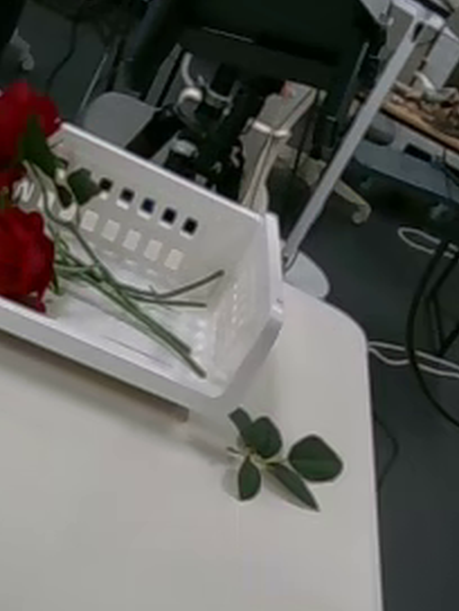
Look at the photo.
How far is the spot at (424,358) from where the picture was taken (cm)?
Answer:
312.3 cm
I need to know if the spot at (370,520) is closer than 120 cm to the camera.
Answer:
yes
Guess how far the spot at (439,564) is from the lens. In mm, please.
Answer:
2140 mm
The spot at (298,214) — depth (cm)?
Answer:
335.9 cm
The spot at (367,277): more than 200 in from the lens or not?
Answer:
no
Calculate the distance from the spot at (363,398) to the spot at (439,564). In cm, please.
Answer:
133.1 cm
